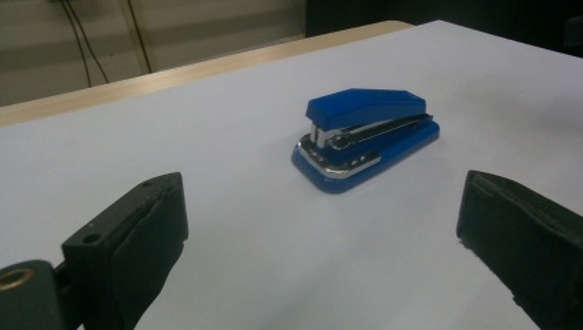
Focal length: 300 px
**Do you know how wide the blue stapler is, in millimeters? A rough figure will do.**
Roughly 69 mm.

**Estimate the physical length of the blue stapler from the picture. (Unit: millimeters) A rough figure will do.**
Roughly 118 mm.

